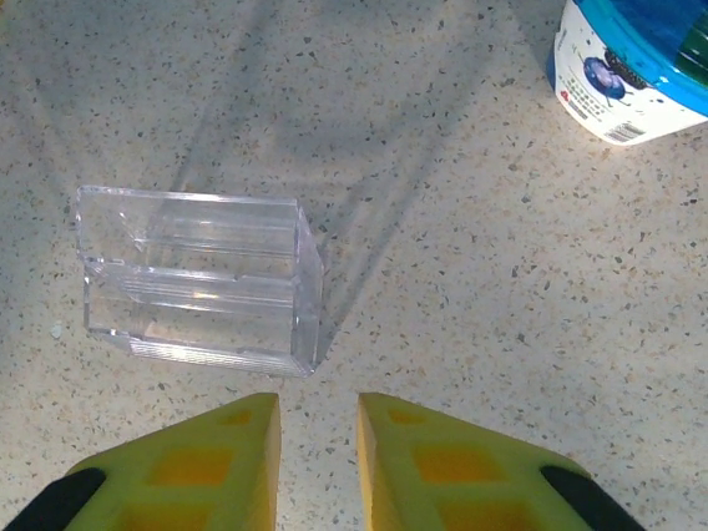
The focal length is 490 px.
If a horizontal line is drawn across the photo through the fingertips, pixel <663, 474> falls below it.
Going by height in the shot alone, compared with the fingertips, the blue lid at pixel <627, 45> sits higher.
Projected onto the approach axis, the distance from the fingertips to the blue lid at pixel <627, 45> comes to 9.3 centimetres.
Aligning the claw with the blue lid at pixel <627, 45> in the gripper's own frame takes 9.7 centimetres right and 5.9 centimetres up.
